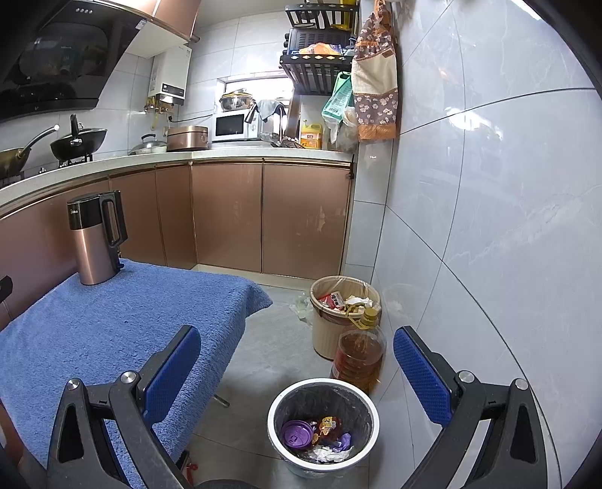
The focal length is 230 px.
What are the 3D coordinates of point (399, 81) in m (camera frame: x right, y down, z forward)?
(0.399, -0.703, 0.634)

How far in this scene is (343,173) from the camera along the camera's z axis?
1.070 meters

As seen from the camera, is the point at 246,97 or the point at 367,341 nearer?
the point at 367,341

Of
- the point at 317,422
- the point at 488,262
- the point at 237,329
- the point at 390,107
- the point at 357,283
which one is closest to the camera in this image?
the point at 488,262

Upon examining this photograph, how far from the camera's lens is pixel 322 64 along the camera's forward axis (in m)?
0.847

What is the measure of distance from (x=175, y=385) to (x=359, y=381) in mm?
760

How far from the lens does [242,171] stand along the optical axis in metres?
1.149

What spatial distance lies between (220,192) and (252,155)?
281mm

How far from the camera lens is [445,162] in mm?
376

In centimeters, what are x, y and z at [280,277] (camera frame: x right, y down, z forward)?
(-9.8, 9.7, 137.8)

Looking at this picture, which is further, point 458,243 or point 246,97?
point 246,97

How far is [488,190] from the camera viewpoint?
23.8 centimetres

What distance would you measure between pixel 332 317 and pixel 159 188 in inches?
39.05

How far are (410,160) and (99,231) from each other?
3.047ft

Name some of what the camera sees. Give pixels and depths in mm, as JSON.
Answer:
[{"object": "large oil bottle", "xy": [359, 354], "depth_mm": 687}, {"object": "purple lid", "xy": [297, 435], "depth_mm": 481}, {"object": "white-rimmed grey bin", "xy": [324, 425], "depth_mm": 487}, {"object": "beige bin", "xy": [337, 315], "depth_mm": 763}]

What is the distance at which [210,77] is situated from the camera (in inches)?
53.90

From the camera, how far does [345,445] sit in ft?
1.536

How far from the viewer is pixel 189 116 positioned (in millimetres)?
1513
